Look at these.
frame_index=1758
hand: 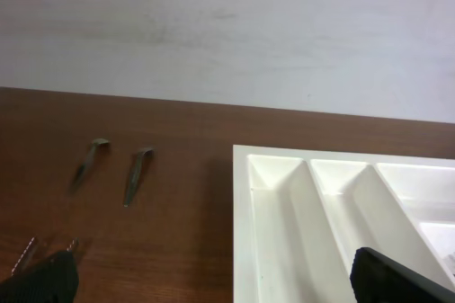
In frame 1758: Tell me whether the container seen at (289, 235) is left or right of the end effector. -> Right.
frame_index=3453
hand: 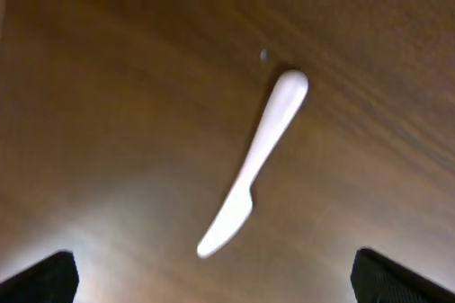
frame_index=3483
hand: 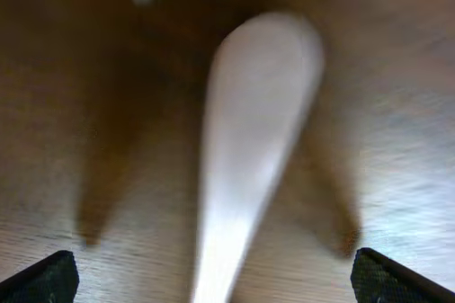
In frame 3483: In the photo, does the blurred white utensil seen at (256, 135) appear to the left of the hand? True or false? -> False.
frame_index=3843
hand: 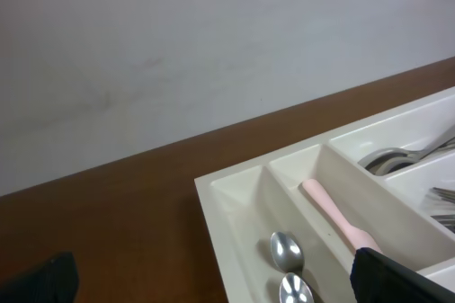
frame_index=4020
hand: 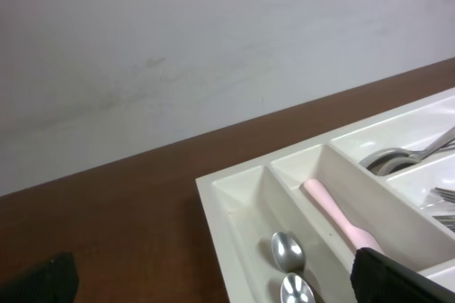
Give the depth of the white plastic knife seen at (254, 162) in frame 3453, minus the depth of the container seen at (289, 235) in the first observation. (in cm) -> -9.0 cm.
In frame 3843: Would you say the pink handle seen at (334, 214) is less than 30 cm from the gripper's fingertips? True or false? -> True.
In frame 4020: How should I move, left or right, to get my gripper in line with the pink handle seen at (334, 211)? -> Right.
